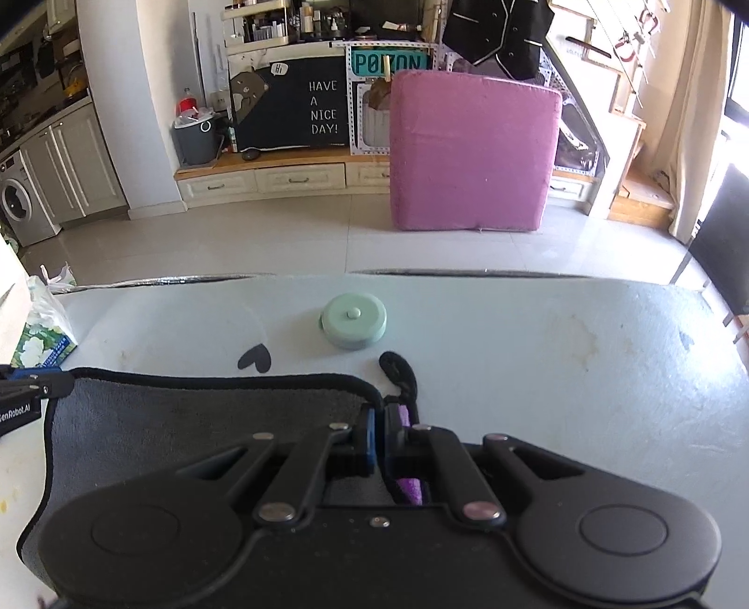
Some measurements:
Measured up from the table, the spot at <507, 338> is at 0mm.
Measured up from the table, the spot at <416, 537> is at 151mm.
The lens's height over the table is 212mm.
